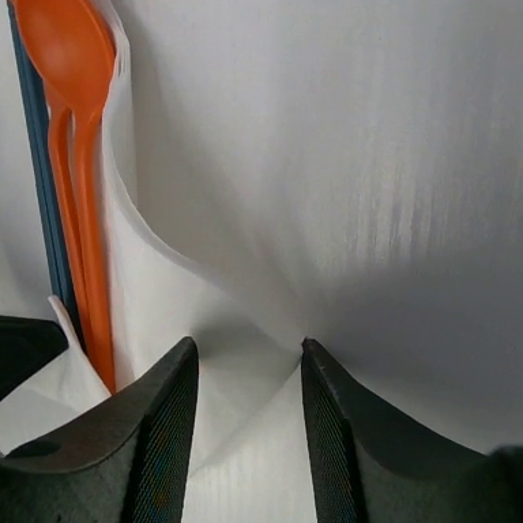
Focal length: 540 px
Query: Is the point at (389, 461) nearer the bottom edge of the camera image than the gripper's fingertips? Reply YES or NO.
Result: YES
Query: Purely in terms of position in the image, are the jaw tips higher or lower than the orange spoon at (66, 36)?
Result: lower
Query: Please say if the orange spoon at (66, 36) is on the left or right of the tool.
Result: left
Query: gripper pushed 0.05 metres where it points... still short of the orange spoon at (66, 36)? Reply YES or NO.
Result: YES
